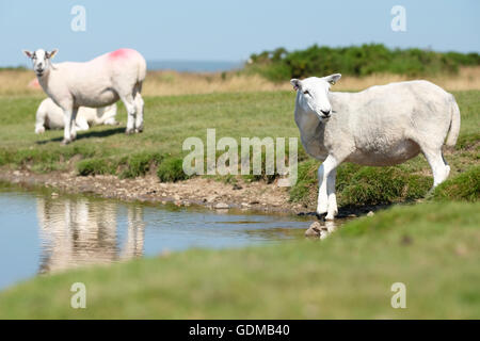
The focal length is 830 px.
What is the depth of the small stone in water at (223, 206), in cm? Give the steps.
Opposite edges: (214, 206), (229, 206)
True size: about 24.5 cm
Size in the image = 229 - 214 = 15 px
Distance from the camera = focal length * true size / size in the image = 830 * 24.5 / 15 = 1355.7 cm
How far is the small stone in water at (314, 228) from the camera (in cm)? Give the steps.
Opposite edges: (305, 231), (322, 231)
True size: about 20.9 cm
Size in the image = 322 - 305 = 17 px
Distance from the camera = focal length * true size / size in the image = 830 * 20.9 / 17 = 1020.4 cm
